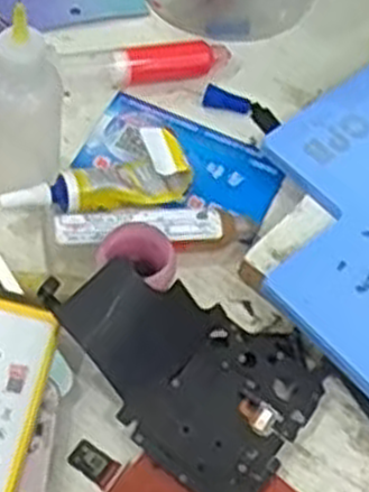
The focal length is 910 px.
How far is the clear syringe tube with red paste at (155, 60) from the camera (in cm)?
44.9
